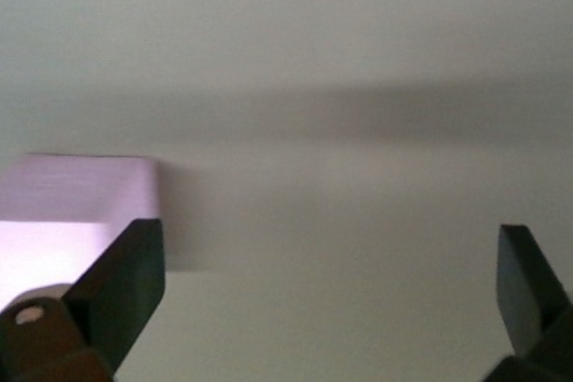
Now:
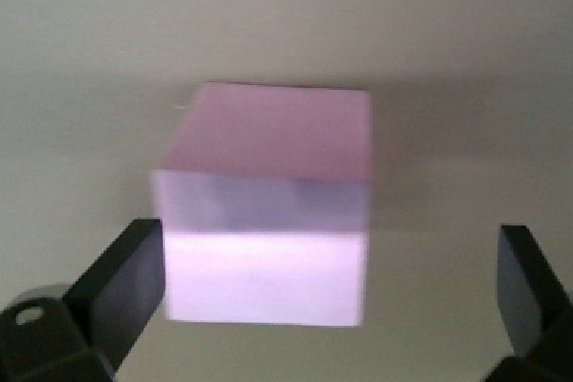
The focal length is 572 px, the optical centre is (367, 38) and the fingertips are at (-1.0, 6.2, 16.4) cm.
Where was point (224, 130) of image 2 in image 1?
[19, 189]
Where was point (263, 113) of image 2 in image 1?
[56, 176]
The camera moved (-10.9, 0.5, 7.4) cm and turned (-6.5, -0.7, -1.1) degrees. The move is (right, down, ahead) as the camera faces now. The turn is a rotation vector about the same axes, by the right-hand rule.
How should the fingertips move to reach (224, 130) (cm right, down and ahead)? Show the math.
Same point in image 1: (19, 189)
Lens distortion: small
Corrected for the turn = (19, 189) rotated by (6.5, 0.7, 1.1) degrees = (34, 114)
Shift in x = 34 - 224 = -190 px
Pixels from centre = 34 - 367 = -333 px
Depth = (focal length × move right - pixels from centre × move ahead) / shift = (572 × (-10.9) - (-333) × 7.4) / (-190) = (-6234.8 - (-2464.2)) / (-190) = -3770.6 / (-190) = 19.8 cm
Right of the camera = (x - centre x) × depth / focal length = (224 - 367) × 19.8 / 572 = -5.0 cm
Down from the camera = (y - centre y) × depth / focal length = (130 - 38) × 19.8 / 572 = 3.2 cm
From the fingertips = (right, down, depth) - fingertips = (-5.0, 3.2, 19.8) - (-1.0, 6.2, 16.4) = (-4.0, -3.0, 3.4) cm
Would closing now pinch that exact spot? no
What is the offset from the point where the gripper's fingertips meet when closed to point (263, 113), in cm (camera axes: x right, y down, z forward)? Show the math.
Same point in image 1: (56, 176)
Lens distortion: small
Corrected for the turn = (56, 176) rotated by (6.5, 0.7, 1.1) degrees = (69, 103)
Shift in x = 69 - 263 = -194 px
Pixels from centre = 69 - 367 = -298 px
Depth = (focal length × move right - pixels from centre × move ahead) / shift = (572 × (-10.9) - (-298) × 7.4) / (-194) = (-6234.8 - (-2205.2)) / (-194) = -4029.6 / (-194) = 20.8 cm
Right of the camera = (x - centre x) × depth / focal length = (263 - 367) × 20.8 / 572 = -3.8 cm
Down from the camera = (y - centre y) × depth / focal length = (113 - 38) × 20.8 / 572 = 2.7 cm
From the fingertips = (right, down, depth) - fingertips = (-3.8, 2.7, 20.8) - (-1.0, 6.2, 16.4) = (-2.8, -3.5, 4.4) cm
Would closing now pinch that exact spot? no
